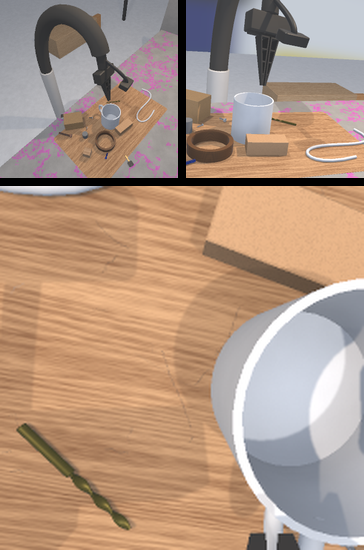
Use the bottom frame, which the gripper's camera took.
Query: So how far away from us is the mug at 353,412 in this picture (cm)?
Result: approximately 22.0 centimetres
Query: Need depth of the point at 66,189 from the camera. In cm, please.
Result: approximately 21.3 centimetres
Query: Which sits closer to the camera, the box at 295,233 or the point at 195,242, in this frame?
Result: the box at 295,233
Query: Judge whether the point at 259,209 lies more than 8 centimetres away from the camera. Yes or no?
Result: yes
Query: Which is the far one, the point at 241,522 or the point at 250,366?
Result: the point at 241,522
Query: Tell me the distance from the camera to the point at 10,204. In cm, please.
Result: approximately 21.9 centimetres
